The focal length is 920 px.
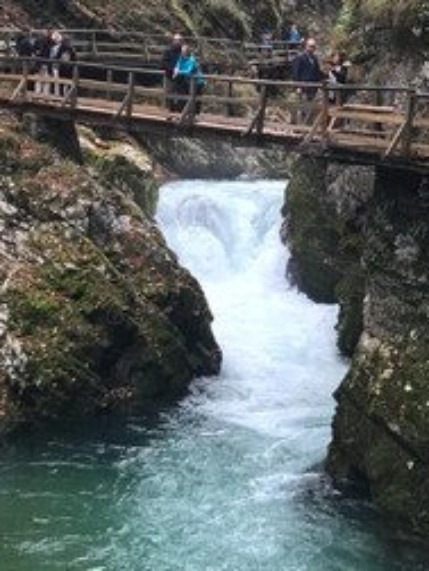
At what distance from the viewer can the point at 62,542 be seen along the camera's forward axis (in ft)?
40.6

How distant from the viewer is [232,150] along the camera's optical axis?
3233cm

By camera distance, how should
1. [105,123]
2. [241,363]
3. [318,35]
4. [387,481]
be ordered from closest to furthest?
1. [387,481]
2. [105,123]
3. [241,363]
4. [318,35]

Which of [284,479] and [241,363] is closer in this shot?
[284,479]

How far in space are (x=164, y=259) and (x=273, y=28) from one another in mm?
18215

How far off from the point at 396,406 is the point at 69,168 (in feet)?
28.2

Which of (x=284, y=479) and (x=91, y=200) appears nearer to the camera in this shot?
(x=284, y=479)

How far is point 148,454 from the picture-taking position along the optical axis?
15667 millimetres

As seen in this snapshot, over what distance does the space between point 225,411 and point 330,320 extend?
542cm

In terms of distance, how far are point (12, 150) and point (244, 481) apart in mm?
8080

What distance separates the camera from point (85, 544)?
12.4 m

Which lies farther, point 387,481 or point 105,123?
point 105,123

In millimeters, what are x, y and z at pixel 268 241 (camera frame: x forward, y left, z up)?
(26161, -1546, 1283)

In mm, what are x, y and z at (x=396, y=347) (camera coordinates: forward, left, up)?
(14510, -2834, -955)

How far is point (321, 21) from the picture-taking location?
38.9 meters

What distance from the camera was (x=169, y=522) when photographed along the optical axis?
13.4 meters

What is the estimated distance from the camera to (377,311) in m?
15.0

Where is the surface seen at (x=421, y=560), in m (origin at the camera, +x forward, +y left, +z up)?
(12.83, -2.80, -3.72)

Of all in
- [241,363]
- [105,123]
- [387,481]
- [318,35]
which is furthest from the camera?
[318,35]

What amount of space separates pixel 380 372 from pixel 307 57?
7.03 metres

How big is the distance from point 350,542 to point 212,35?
2165 cm

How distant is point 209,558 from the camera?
490 inches

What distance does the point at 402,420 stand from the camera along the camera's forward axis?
13982mm
